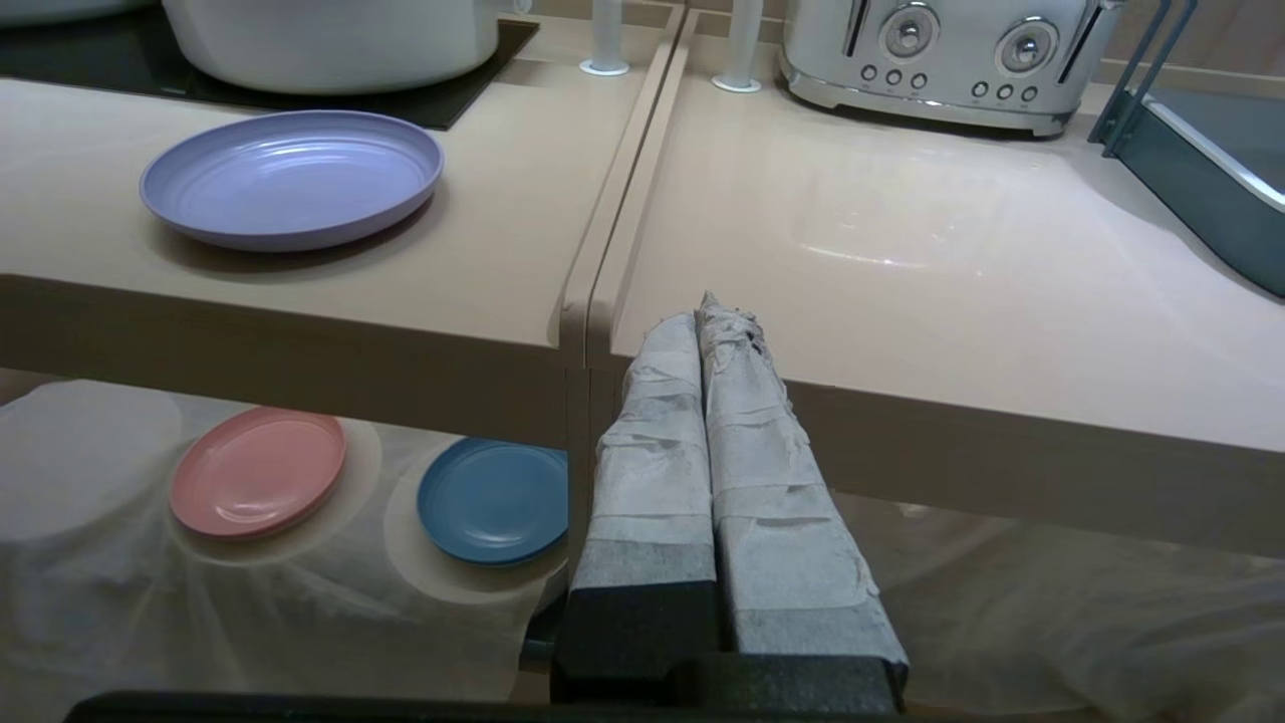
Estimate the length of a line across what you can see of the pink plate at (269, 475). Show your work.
Actual span ≈ 18.9 cm
Opposite edges: (180, 463), (333, 485)
Span in the image = √((333 − 180)² + (485 − 463)²) = 155 px
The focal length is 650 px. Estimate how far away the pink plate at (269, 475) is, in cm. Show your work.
Depth = focal length × actual span ÷ span in the image = 650 × 18.9 ÷ 155 = 79.3 cm
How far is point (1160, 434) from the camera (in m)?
0.34
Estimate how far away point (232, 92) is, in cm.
59.0
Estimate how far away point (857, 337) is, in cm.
38.8
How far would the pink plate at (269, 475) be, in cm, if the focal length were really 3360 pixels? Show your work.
Depth = focal length × actual span ÷ span in the image = 3360 × 18.9 ÷ 155 = 409.7 cm
